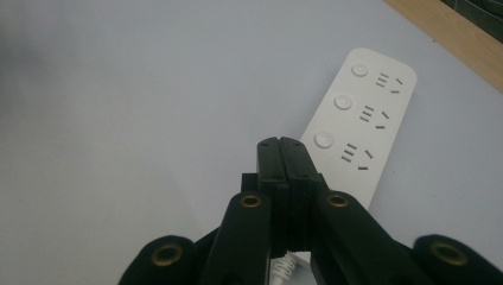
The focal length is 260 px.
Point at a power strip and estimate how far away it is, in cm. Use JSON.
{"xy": [362, 127], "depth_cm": 20.9}
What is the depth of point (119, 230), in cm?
20.3
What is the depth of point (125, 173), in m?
0.224
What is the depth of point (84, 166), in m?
0.226
